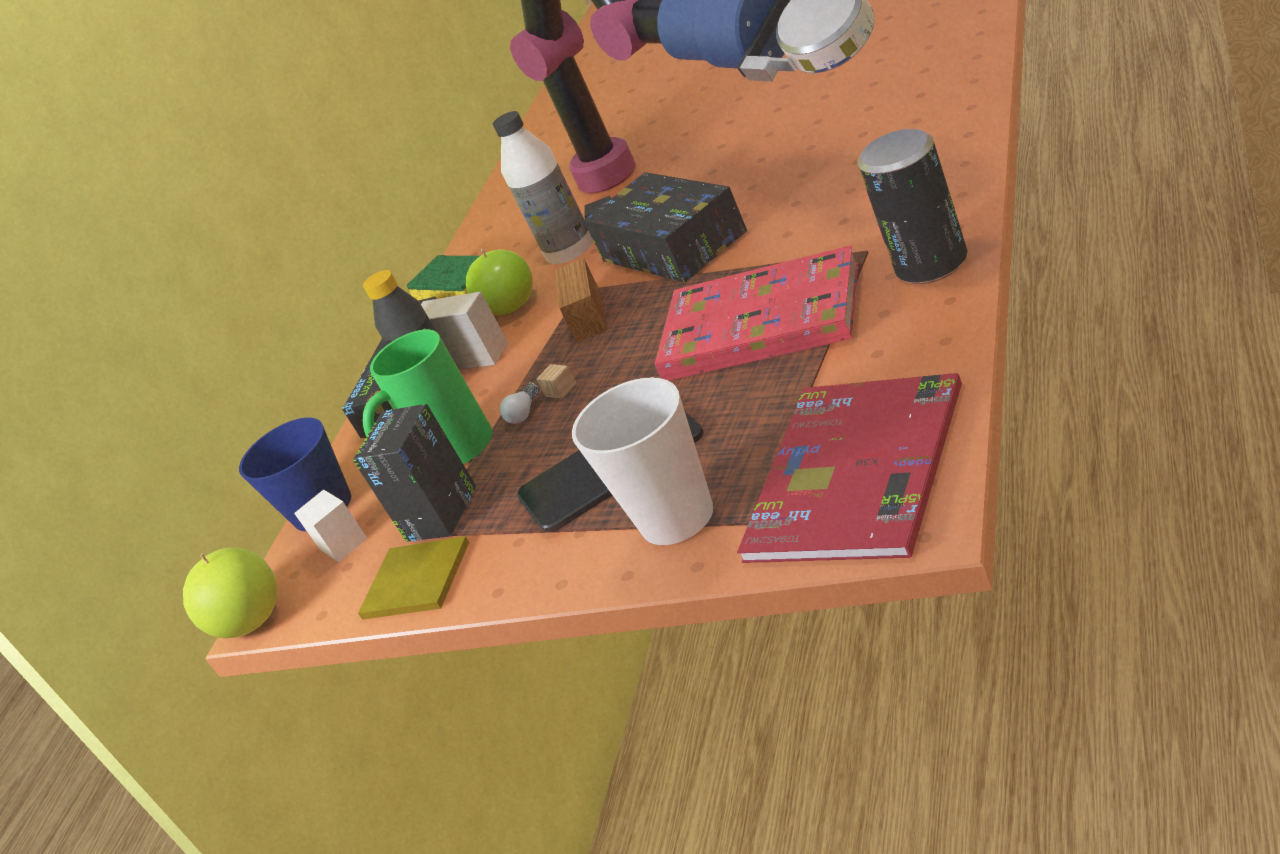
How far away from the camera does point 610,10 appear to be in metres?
1.428

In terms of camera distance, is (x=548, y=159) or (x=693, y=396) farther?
(x=548, y=159)

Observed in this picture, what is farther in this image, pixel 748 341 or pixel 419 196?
pixel 419 196

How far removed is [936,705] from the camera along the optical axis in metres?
2.134

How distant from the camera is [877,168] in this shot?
1202mm

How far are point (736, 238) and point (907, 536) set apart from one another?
530 mm

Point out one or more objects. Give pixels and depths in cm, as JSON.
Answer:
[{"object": "tile", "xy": [414, 578], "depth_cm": 120.2}, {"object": "cup", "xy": [649, 465], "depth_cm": 105.7}]

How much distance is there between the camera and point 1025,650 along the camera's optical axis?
215.0 cm

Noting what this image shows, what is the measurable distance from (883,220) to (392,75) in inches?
39.83

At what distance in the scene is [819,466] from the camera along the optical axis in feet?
3.618

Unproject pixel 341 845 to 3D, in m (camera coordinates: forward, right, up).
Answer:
(1.651, -0.343, -0.480)

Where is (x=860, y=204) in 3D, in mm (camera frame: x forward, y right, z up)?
(1418, 217, 219)

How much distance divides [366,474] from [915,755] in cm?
115.3

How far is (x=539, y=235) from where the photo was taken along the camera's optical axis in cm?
155.9

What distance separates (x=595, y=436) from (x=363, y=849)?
2.651 feet

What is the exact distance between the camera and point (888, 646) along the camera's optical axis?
7.425ft

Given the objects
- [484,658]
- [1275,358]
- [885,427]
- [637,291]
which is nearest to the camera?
[885,427]

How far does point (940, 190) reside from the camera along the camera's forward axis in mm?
1218
